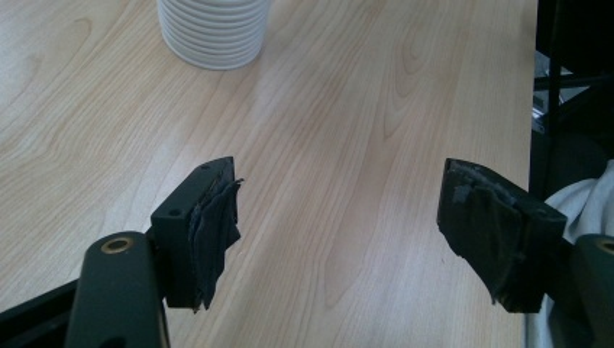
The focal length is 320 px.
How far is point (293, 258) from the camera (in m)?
0.181
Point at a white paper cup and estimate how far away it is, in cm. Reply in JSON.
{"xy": [213, 29], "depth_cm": 19.1}
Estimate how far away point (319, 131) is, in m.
0.222
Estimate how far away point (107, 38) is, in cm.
20.9
